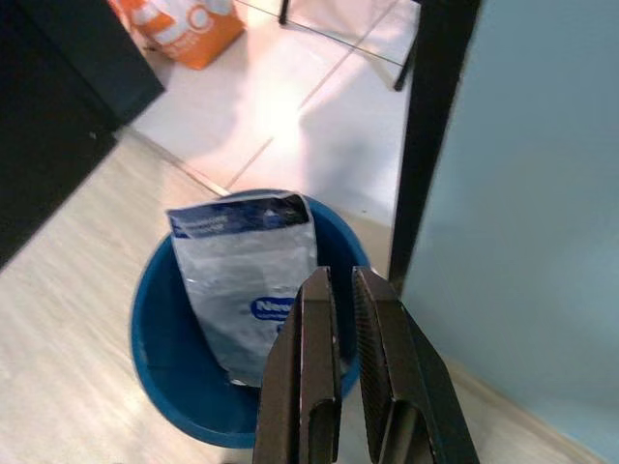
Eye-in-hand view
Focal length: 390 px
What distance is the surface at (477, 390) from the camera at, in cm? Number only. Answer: 59.5
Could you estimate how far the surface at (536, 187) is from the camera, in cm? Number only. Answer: 18.0
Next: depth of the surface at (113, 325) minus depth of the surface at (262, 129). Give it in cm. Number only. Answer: -14.5
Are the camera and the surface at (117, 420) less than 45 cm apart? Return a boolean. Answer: false
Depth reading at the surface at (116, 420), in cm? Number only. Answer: 67.8
